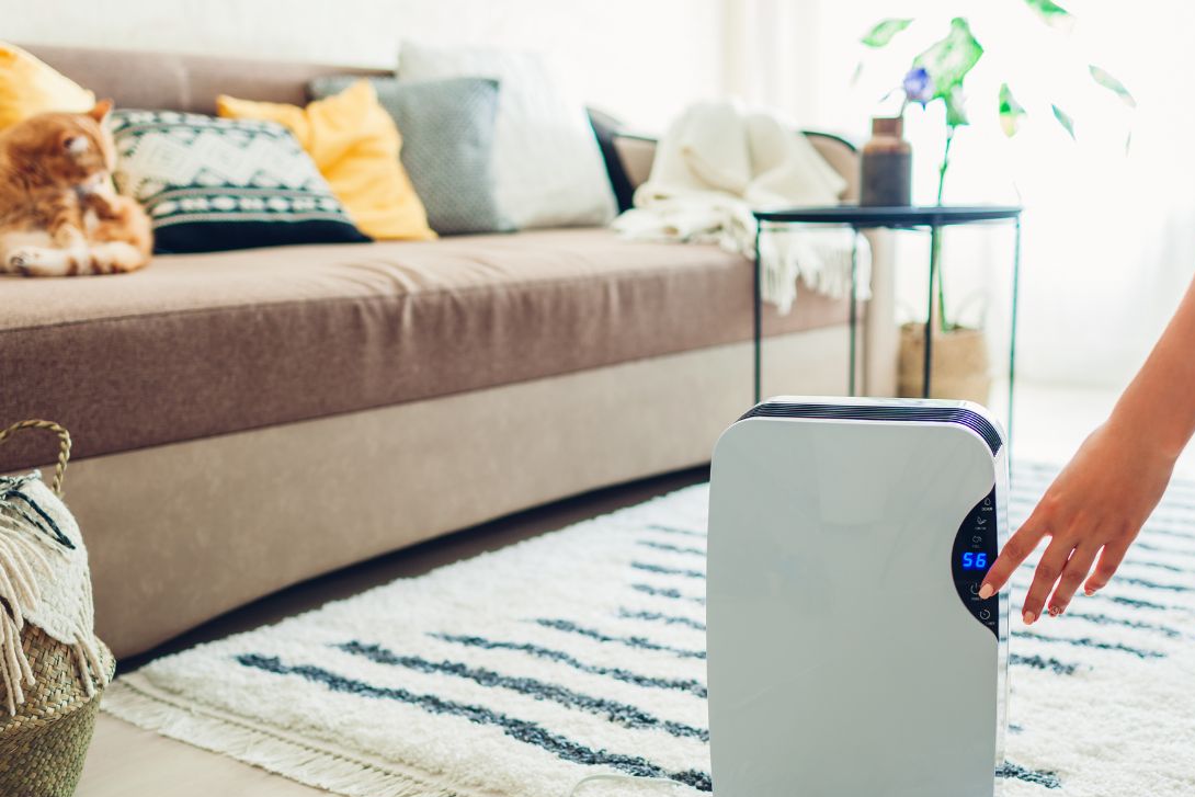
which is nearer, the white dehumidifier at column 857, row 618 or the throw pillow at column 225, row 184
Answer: The white dehumidifier
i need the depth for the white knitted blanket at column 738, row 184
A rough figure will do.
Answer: 13 ft
